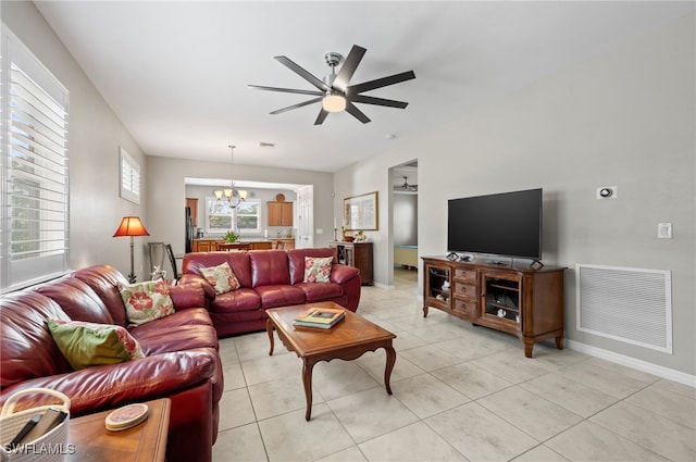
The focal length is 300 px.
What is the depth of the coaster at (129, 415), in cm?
95.5
